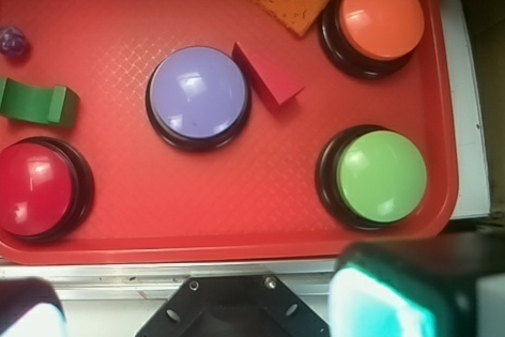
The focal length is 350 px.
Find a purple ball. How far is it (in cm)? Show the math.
Location: (11, 40)
Edge pixels: (11, 27), (11, 58)
Span in the image = 58 - 27 = 31 px
Physical span ~ 2.5 cm
Depth = focal length * physical span / span in the image = 350 * 2.5 / 31 = 28.2 cm
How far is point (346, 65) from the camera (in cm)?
29.5
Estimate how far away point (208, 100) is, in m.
0.27
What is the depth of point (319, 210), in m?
0.29
